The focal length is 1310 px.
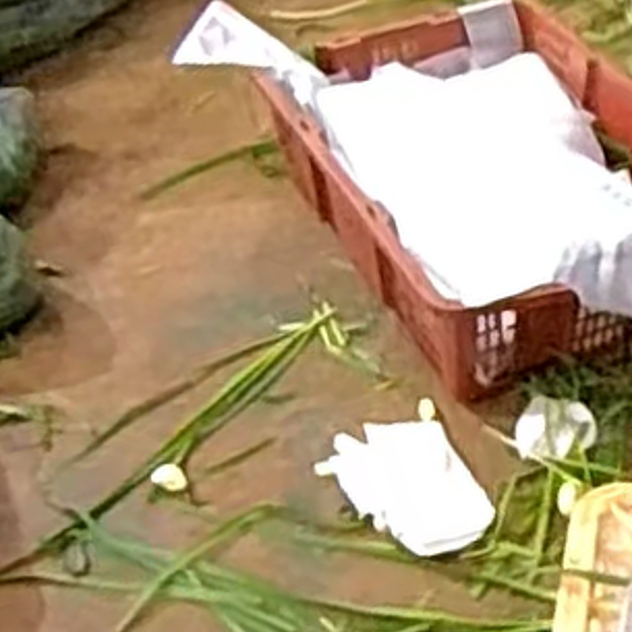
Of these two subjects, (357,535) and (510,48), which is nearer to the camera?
(357,535)

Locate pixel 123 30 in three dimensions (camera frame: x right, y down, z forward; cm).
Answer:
(-24.7, -36.9, 175.1)

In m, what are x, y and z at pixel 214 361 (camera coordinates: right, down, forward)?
(-0.093, 0.043, 1.230)

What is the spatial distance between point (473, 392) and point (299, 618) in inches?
9.79

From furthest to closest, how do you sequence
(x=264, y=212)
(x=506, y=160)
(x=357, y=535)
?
(x=264, y=212) > (x=506, y=160) > (x=357, y=535)

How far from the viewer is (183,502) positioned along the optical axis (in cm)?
109.7

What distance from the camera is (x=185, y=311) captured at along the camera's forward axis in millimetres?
1287

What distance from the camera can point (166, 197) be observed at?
1.430m

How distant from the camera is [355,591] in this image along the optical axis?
0.999 metres

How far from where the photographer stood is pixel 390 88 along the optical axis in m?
1.321

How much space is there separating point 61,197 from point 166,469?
0.460 metres

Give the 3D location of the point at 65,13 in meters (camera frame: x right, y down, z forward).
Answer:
(-0.309, -0.375, 1.691)

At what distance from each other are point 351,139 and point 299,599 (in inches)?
18.01

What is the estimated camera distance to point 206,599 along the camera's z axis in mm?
1015

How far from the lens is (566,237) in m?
1.047

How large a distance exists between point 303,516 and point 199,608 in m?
0.113

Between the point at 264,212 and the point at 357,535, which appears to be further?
the point at 264,212

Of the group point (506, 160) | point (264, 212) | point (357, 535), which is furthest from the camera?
point (264, 212)

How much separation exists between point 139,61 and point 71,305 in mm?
478

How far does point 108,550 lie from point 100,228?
444 millimetres

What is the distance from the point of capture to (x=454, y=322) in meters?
1.083

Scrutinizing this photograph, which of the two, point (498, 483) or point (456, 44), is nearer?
point (498, 483)

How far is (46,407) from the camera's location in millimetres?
1214
